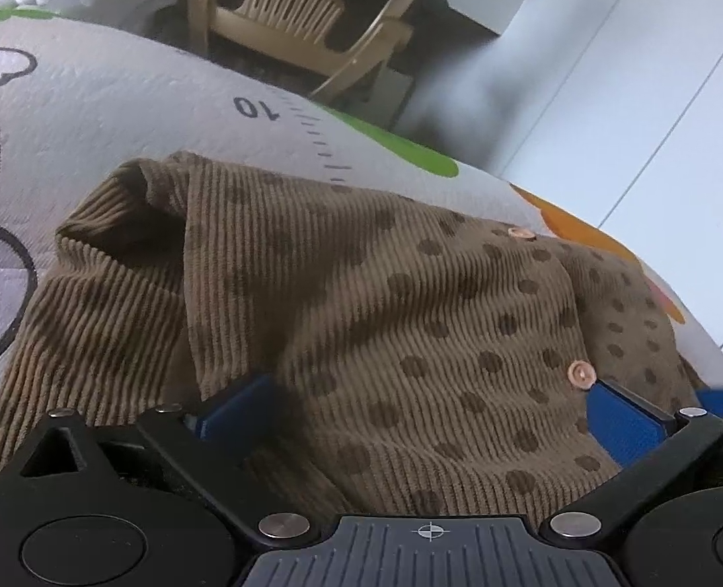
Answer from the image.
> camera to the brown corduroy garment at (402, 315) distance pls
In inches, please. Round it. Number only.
7
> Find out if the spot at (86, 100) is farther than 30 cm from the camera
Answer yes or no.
No
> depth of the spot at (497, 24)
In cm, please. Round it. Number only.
134
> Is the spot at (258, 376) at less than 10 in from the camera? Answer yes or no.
Yes
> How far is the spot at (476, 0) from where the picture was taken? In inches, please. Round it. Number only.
51
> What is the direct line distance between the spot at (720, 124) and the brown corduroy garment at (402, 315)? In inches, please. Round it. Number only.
34
